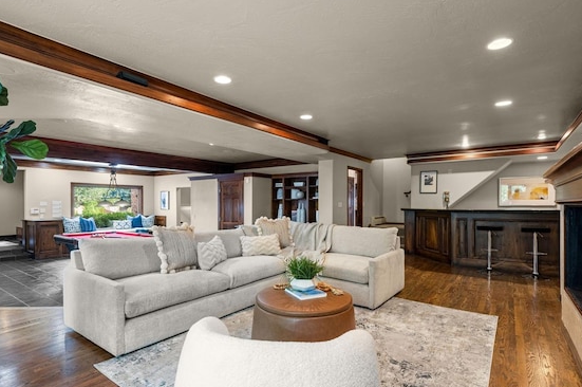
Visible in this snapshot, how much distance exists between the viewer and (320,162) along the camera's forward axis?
21.7 ft

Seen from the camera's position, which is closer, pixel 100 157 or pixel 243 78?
pixel 243 78

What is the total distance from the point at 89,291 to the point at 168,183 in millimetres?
8128

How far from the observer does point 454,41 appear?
7.40 ft

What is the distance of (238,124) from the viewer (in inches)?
151

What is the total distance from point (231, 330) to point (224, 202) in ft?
17.9

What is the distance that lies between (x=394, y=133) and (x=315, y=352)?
4.90 m

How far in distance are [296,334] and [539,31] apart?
2.57 meters

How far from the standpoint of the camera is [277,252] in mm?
4434

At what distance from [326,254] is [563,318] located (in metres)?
2.58

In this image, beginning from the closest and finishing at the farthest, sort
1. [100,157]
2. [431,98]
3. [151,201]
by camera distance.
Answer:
[431,98], [100,157], [151,201]

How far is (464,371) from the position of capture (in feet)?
7.44

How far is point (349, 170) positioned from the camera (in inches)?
298

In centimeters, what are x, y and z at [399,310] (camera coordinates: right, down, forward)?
(123, 133, 356)

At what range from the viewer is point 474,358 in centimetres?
246

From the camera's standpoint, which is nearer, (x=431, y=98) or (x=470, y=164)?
(x=431, y=98)

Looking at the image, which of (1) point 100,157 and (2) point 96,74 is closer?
(2) point 96,74

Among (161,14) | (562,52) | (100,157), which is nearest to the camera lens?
(161,14)

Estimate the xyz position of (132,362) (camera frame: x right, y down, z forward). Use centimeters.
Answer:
(-121, 129, 235)

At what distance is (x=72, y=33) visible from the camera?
2.10 m

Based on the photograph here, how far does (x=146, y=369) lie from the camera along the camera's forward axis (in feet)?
7.35

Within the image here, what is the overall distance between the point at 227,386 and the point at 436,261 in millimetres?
6478

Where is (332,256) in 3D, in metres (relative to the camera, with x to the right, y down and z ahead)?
(0.57, 0.87, 4.34)
